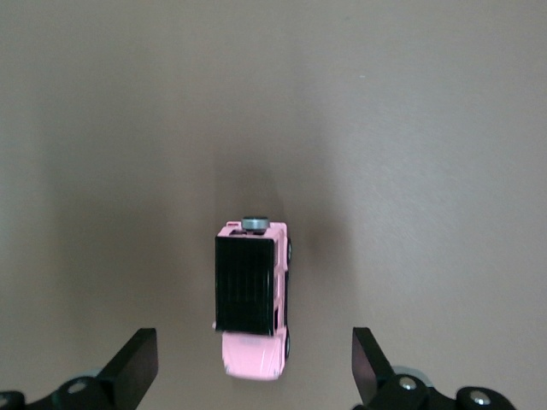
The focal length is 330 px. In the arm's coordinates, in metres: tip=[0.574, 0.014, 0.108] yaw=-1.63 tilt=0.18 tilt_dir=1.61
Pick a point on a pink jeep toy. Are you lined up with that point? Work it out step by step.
Pink jeep toy: at (253, 251)
Where the gripper would land: (273, 297)
Error right in the picture ≈ -0.012 m
Error up in the picture ≈ 0.029 m
Picture right, in the arm's axes = (cos(yaw), sin(yaw)) = (cos(-1.63), sin(-1.63)) = (-0.059, -0.998)
Picture up, in the arm's axes = (-sin(yaw), cos(yaw)) = (0.998, -0.059)
Move = error right × picture right + error up × picture up = -0.012 × (-0.059, -0.998) + 0.029 × (0.998, -0.059) = (0.030, 0.010) m
New position = tip + move = (0.574, 0.014) + (0.030, 0.010) = (0.604, 0.024) m
Distance to move = √(0.030² + 0.010²) = 0.032 m
Lined up (within 0.02 m)? 0.032 ≥ 0.02, so no
